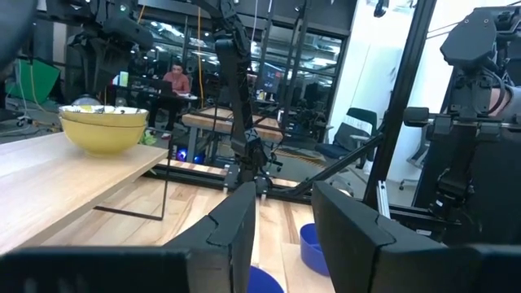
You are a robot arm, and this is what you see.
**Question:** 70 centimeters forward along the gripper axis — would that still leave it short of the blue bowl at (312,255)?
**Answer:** nope

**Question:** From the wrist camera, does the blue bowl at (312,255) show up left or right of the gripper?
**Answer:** right

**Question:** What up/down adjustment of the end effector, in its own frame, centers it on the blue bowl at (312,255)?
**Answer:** down by 28.9 centimeters

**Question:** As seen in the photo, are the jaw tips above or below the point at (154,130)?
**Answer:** below

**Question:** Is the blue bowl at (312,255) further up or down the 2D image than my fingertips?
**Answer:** down

